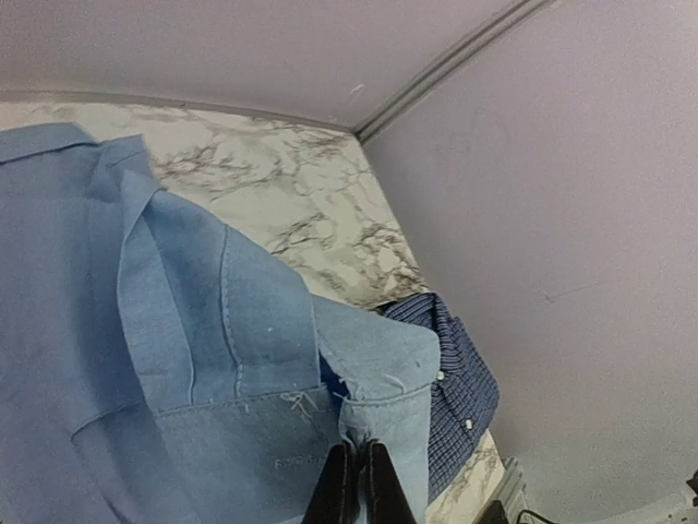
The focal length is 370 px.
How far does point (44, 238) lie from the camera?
0.23m

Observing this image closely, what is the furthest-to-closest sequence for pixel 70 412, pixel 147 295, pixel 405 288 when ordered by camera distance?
1. pixel 405 288
2. pixel 70 412
3. pixel 147 295

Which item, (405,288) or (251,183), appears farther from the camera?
(405,288)

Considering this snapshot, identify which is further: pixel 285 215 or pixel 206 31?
pixel 285 215

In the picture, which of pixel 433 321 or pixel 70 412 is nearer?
pixel 70 412

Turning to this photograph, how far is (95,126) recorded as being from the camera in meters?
0.32

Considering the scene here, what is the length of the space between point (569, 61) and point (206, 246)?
2.045 ft

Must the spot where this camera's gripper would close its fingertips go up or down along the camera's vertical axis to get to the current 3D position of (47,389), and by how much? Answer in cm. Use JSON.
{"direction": "down", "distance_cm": 3.8}

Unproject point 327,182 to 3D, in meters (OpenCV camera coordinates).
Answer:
(-0.044, -0.134, 0.561)

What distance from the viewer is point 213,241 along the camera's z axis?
0.12m

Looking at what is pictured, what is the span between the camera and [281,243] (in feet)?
1.47

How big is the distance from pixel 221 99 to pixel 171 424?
0.49 m

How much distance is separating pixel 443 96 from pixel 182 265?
639 millimetres

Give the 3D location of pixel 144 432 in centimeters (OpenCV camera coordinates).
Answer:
(-16.5, 12.8, 23.6)

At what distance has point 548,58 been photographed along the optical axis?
485 millimetres

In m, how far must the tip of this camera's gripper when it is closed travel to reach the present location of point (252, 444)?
0.04

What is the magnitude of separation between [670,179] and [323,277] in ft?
1.75

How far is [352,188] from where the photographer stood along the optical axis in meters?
0.60

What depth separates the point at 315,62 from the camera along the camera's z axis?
491mm

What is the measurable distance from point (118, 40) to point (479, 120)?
1.845 feet

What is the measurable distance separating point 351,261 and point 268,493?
1.390 feet

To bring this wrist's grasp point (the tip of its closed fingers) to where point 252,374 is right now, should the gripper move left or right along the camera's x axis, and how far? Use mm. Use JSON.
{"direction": "left", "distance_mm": 35}

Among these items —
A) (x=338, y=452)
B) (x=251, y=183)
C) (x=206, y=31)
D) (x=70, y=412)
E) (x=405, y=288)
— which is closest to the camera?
(x=338, y=452)

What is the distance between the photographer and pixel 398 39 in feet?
1.65

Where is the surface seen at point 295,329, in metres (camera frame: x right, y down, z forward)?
(-0.020, 0.020, 0.119)

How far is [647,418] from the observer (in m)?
0.45

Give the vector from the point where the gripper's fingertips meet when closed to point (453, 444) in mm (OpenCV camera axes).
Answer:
(115, 156, 302)
